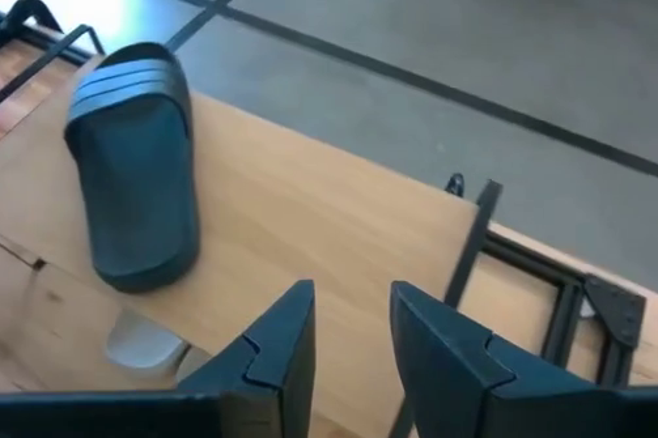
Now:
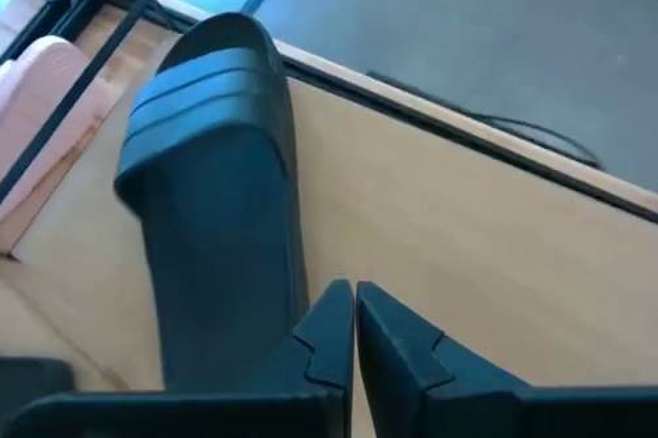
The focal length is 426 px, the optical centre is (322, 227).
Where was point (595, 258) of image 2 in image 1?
[372, 190]
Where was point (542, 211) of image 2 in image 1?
[344, 167]
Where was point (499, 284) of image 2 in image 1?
[319, 204]
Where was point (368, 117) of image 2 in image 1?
[243, 114]
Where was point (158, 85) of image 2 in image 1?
[98, 75]
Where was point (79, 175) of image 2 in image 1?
[10, 144]
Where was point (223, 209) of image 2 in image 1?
[143, 151]
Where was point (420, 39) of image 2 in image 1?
[295, 119]
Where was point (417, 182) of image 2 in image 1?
[273, 151]
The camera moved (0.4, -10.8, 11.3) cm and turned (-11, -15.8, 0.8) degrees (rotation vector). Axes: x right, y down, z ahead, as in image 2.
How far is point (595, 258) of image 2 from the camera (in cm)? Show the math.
Same point in image 1: (372, 190)
Lens distortion: small
With the camera's turn undone = (372, 190) rotated by (11, 15.8, -0.8) degrees = (502, 97)
Disparity in y = 97 − 258 = -161 px
Pixels from centre = 97 − 227 = -130 px
Depth = (focal length × move down − pixels from centre × move ahead) ÷ disparity = (426 × (-10.8) − (-130) × 11.3) ÷ (-161) = (-4600.8 − (-1469)) ÷ (-161) = -3131.8 ÷ (-161) = 19.5 cm
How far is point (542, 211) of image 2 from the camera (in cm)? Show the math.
Same point in image 1: (344, 167)
Lens distortion: small
With the camera's turn undone = (344, 167) rotated by (11, 15.8, -0.8) degrees = (470, 72)
Disparity in y = 72 − 211 = -139 px
Pixels from centre = 72 − 227 = -155 px
Depth = (focal length × move down − pixels from centre × move ahead) ÷ disparity = (426 × (-10.8) − (-155) × 11.3) ÷ (-139) = (-4600.8 − (-1751.5)) ÷ (-139) = -2849.3 ÷ (-139) = 20.5 cm
